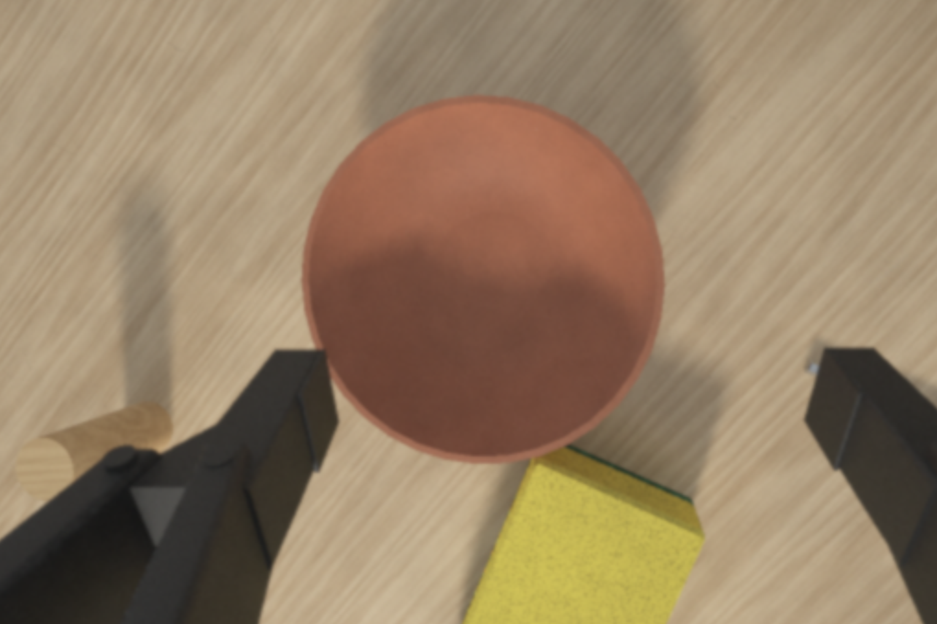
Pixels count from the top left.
Horizontally speaking, is the cylinder at (x=87, y=444) right of the tool tip? Yes or no? no
Is the bowl at (x=483, y=278) positioned to the left or right of the gripper in this frame? left
What is the remaining forward travel for the fingers to reach the sponge at (x=573, y=591)? 53 millimetres
